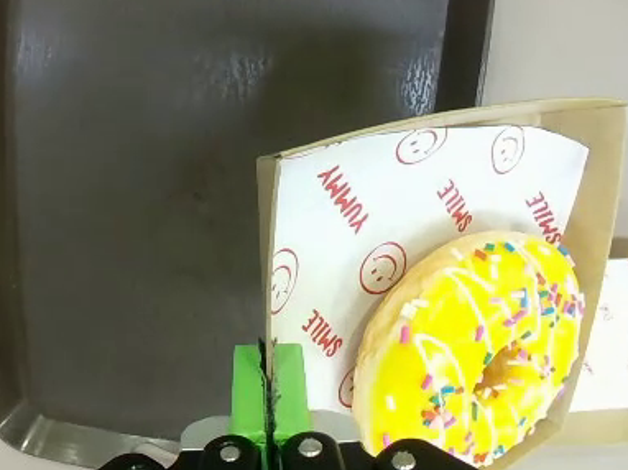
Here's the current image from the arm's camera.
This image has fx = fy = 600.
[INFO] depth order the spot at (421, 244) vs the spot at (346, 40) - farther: The spot at (346, 40)
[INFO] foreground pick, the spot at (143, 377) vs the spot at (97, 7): The spot at (97, 7)
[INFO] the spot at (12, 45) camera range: 30 centimeters
